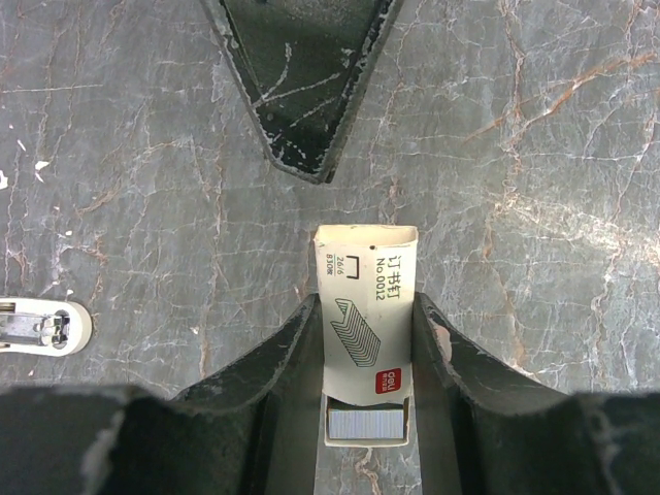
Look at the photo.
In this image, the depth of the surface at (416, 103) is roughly 211 millimeters.
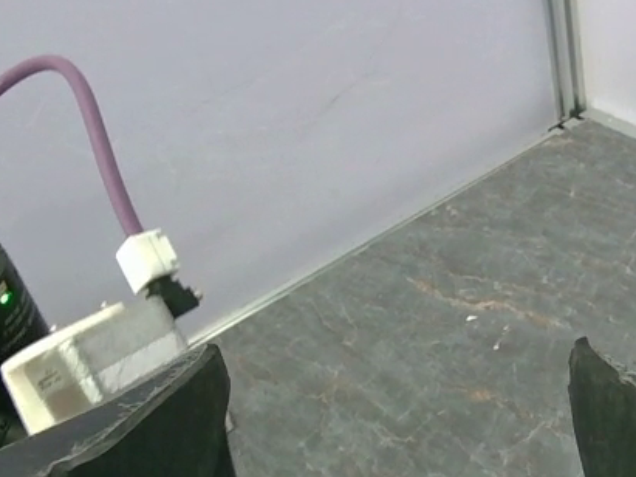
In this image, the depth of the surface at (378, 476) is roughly 538 millimeters.
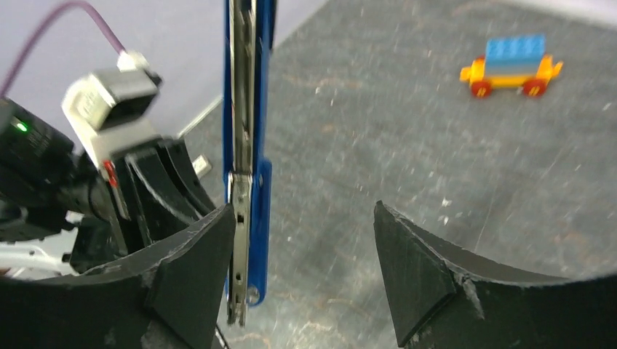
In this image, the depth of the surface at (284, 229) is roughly 487 millimeters.
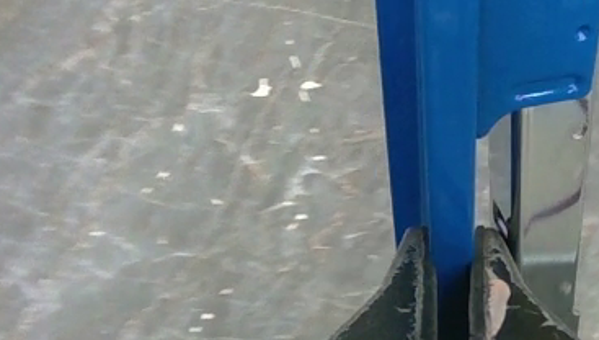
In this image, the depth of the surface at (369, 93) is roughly 364 millimeters.
